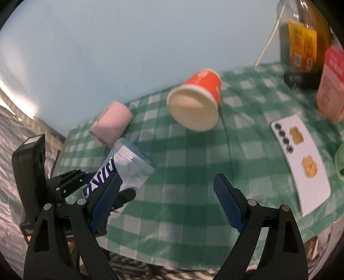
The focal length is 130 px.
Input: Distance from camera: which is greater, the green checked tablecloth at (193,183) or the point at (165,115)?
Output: the point at (165,115)
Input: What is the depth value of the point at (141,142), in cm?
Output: 27.6cm
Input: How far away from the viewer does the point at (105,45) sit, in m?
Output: 0.245m
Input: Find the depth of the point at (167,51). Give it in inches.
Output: 10.5in
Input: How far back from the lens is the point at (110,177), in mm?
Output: 101mm
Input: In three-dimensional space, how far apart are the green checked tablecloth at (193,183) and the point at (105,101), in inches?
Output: 15.0in
